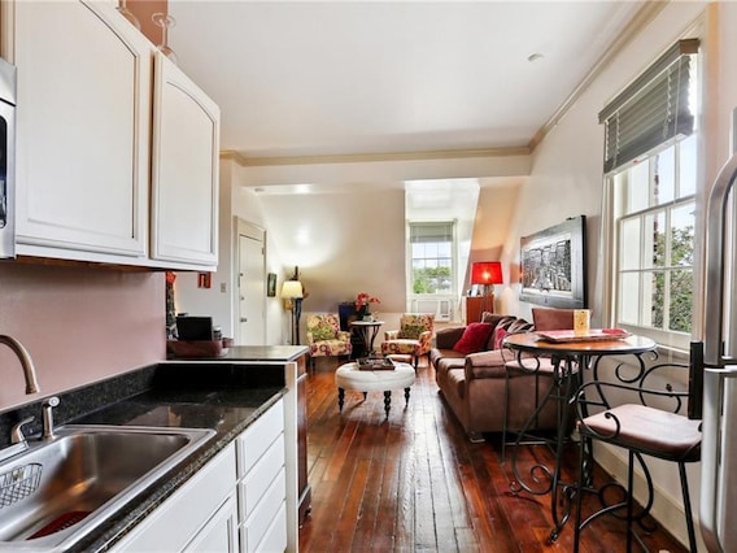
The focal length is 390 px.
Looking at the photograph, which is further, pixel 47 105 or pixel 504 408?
pixel 504 408

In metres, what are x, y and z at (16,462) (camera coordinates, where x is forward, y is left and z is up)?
(1.04, 0.91, -0.48)

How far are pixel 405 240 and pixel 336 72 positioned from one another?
11.7 feet

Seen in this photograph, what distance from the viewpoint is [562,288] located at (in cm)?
327

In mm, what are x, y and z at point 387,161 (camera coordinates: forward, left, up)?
(4534, -227, 1346)

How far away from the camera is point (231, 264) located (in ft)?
15.9

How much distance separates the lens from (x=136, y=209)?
49.6 inches

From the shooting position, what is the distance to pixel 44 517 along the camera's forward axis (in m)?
1.08

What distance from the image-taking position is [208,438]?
1.16m

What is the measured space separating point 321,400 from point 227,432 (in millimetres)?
3117

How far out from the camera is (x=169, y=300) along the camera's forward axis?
10.9ft

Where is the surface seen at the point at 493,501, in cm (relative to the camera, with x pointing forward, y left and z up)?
(223, -73, -131)

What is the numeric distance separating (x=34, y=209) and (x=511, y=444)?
3105 mm

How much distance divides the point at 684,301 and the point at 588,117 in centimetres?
161

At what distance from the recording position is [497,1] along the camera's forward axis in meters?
2.05

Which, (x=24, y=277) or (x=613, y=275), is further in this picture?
(x=613, y=275)

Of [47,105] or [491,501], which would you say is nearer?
[47,105]

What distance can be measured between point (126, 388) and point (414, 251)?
5918 millimetres

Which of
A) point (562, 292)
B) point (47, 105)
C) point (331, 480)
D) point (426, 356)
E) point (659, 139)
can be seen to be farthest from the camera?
point (426, 356)

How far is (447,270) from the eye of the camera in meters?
7.05

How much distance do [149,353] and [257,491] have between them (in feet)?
2.61

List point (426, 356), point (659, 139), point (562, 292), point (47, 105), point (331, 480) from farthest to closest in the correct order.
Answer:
1. point (426, 356)
2. point (562, 292)
3. point (331, 480)
4. point (659, 139)
5. point (47, 105)

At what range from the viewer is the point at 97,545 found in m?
0.71
